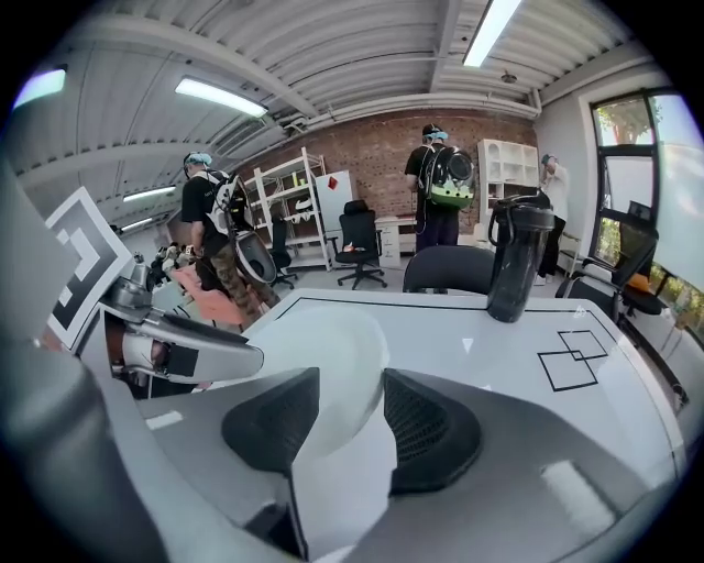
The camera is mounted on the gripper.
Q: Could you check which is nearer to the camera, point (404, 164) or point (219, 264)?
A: point (219, 264)
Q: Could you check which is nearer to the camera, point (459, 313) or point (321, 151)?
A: point (459, 313)
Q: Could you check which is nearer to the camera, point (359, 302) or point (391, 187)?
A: point (359, 302)
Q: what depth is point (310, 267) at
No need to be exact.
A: 3.1 m
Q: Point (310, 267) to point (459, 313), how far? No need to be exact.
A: 3.1 m
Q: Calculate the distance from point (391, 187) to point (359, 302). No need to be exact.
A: 2.8 m
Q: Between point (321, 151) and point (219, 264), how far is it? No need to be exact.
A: 2.6 m
